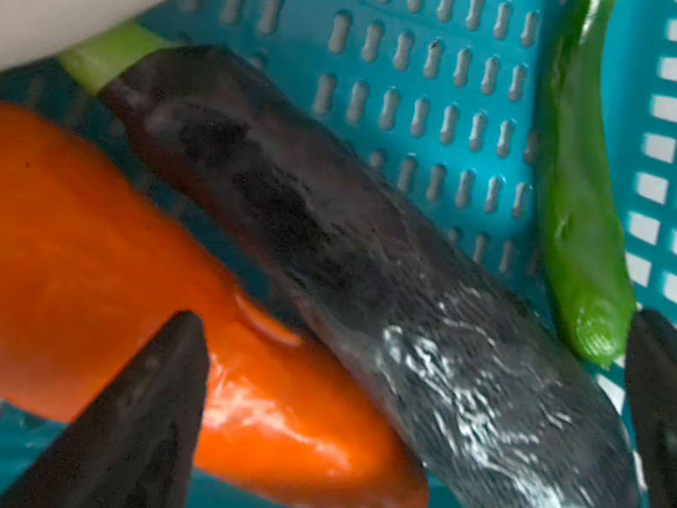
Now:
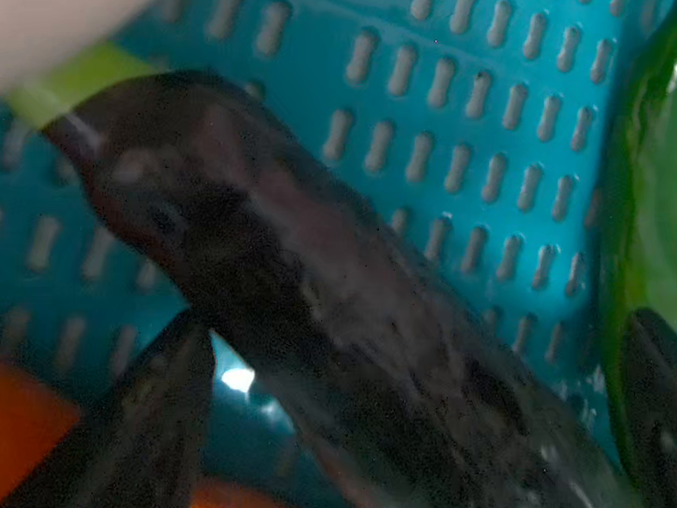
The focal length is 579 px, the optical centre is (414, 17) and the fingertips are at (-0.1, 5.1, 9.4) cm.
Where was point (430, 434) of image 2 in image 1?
[398, 287]
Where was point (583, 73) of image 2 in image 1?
[516, 39]
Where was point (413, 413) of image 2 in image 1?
[385, 273]
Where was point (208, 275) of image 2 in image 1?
[230, 183]
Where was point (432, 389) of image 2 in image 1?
[397, 255]
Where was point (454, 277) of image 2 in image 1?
[420, 203]
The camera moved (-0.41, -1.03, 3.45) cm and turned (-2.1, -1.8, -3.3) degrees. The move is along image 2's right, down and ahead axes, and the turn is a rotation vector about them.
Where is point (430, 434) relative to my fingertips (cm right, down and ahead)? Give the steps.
Match in image 1: (398, 287)
Lens distortion: small
With the camera's turn undone = (398, 287) rotated by (2.1, 1.8, 3.3) degrees = (402, 261)
Shift in y = 261 - 434 = -173 px
Pixels from centre = 261 - 17 = 244 px
Depth = (focal length * move down - pixels from centre * move ahead) / shift = (579 * (-1.03) - 244 * 3.45) / (-173) = (-596.37 - 841.8) / (-173) = -1438.17 / (-173) = 8.3 cm
Right of the camera ~ 0.2 cm
Down from the camera ~ 5.6 cm
Offset = (right, down, depth) - fingertips = (0.2, 5.6, 8.3) - (-0.1, 5.1, 9.4) = (0.3, 0.5, -1.1) cm
If I closed now, would that point be between the fingertips? yes
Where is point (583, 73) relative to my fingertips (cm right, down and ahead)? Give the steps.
Match in image 1: (516, 39)
Lens distortion: small
With the camera's turn undone = (516, 39) rotated by (2.1, 1.8, 3.3) degrees = (534, 24)
Shift in x = 534 - 583 = -49 px
Pixels from centre = 534 - 414 = 120 px
Depth = (focal length * move right - pixels from centre * move ahead) / shift = (579 * (-0.41) - 120 * 3.45) / (-49) = (-237.39 - 414) / (-49) = -651.39 / (-49) = 13.3 cm
Right of the camera = (x - centre x) * depth / focal length = (583 - 414) * 13.3 / 579 = 3.9 cm
Down from the camera = (y - centre y) * depth / focal length = (73 - 17) * 13.3 / 579 = 1.3 cm
Offset = (right, down, depth) - fingertips = (3.9, 1.3, 13.3) - (-0.1, 5.1, 9.4) = (4.0, -3.8, 3.9) cm
If I closed now, would that point be between the fingertips? no
